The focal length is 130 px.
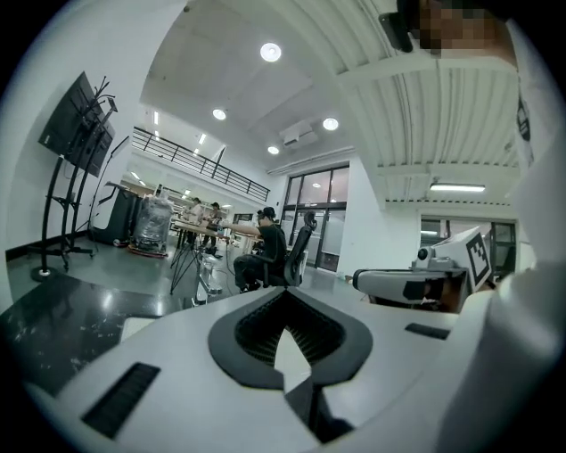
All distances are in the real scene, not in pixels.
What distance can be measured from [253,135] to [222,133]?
4.887 feet

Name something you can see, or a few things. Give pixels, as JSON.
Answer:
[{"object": "table", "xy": [208, 229]}]

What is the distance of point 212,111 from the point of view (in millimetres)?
4179

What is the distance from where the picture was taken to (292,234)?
6.412 meters

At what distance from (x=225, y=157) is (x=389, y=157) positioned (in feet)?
21.616

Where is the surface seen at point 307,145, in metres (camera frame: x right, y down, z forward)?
(1.153, -3.876, 5.838)

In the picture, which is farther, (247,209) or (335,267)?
(247,209)

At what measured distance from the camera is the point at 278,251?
1425mm

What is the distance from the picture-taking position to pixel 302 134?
4869mm

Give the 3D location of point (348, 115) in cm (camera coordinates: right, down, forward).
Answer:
(75.3, -128.3, 120.0)

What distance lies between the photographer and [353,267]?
3.951 m

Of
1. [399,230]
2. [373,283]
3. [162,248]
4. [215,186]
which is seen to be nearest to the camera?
[373,283]

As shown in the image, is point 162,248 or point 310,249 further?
point 310,249

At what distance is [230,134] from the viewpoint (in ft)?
17.421

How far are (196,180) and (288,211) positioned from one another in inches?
176.96

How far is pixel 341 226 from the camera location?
487.4cm

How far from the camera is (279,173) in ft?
23.900

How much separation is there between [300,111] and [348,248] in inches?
205.20
